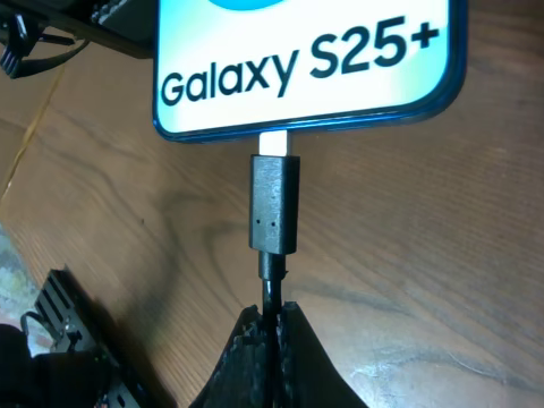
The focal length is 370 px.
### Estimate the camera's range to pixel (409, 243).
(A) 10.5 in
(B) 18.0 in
A

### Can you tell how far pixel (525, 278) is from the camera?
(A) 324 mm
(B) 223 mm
B

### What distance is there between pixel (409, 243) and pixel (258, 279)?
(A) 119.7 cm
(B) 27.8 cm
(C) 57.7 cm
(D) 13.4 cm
D

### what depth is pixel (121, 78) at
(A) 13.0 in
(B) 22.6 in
B

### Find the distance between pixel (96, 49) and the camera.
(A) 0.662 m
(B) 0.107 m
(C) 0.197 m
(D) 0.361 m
A

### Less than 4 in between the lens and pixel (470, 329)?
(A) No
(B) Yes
A

